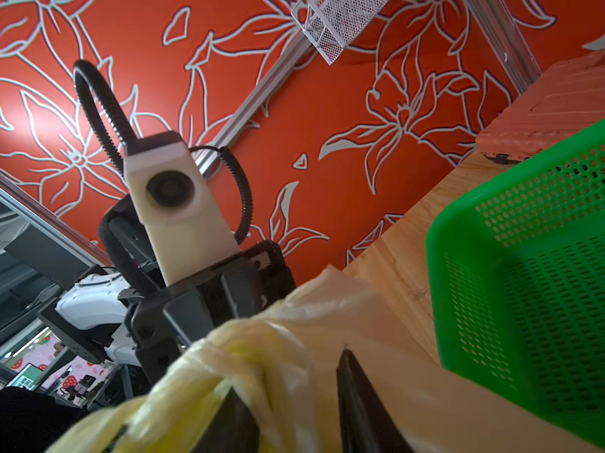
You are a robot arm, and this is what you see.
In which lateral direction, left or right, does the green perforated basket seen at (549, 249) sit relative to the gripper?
right
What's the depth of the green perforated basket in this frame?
31.7cm
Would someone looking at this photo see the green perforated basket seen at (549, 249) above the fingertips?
yes
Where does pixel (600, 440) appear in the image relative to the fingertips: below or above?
below
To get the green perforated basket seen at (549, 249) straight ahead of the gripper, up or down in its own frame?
down
